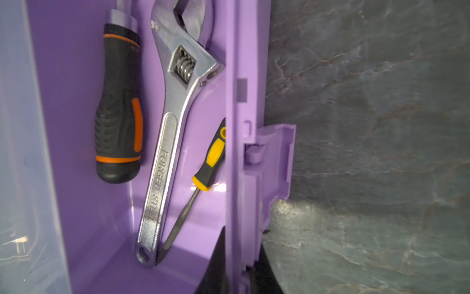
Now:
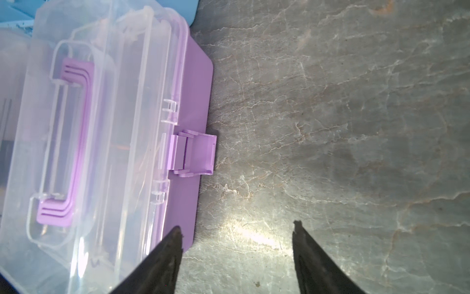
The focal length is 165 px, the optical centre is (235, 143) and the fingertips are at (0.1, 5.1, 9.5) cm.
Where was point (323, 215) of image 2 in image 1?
[322, 193]
